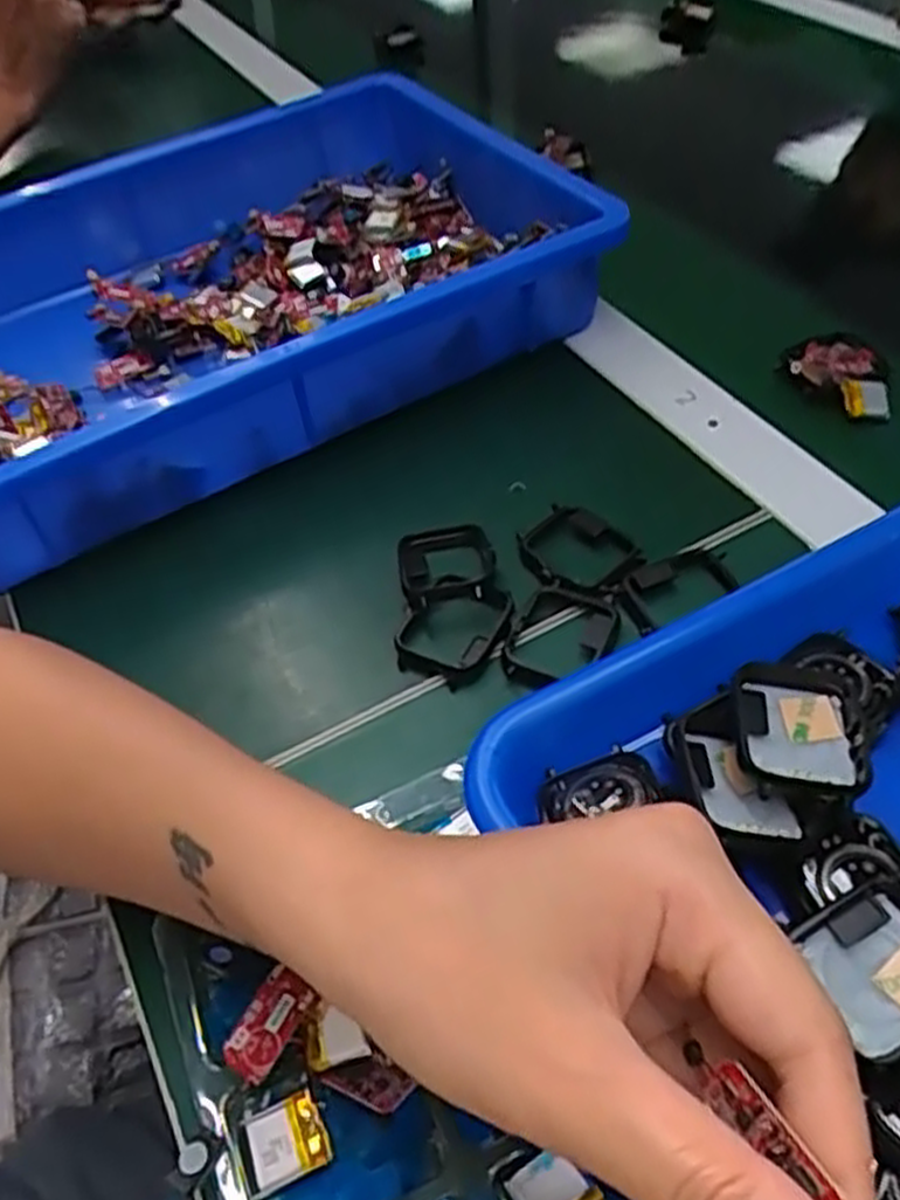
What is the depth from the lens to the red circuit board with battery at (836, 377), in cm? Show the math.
Edges: (786, 352), (888, 419)
Actual span across the line of sight ≈ 5.7 cm
Span in the image = √((888 − 786)² + (419 − 352)²) = 122 px
Focal length ≈ 910 px
Depth = focal length × actual span / span in the image = 910 × 5.7 / 122 = 42.5 cm
